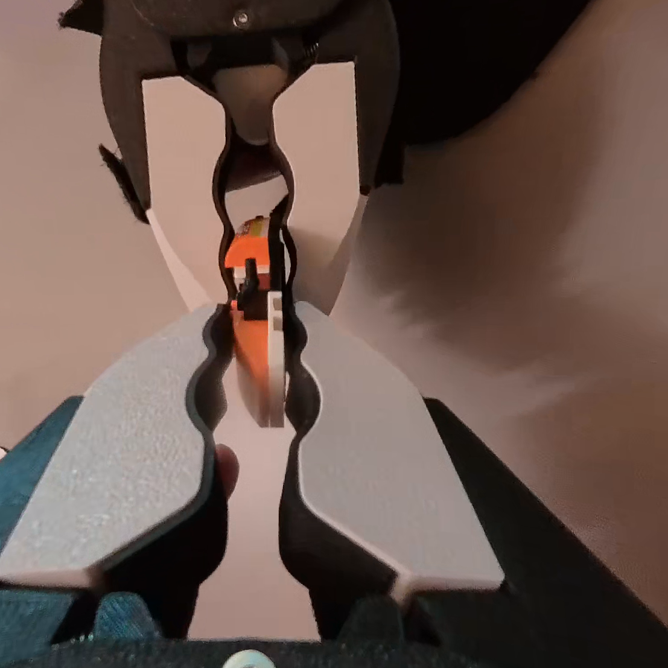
From the lens, the surface at <189, 87> is about 15.1 cm away.
The 3D distance between the surface at <188, 165> and the surface at <489, 83> comes to 16.0 cm.
Judging by eye, the surface at <489, 83> is 24.4 cm from the camera.
Seen from the camera, of the surface at <644, 440> and the surface at <635, 609> the further one is the surface at <644, 440>.
The surface at <188, 165> is at a depth of 15.1 cm.
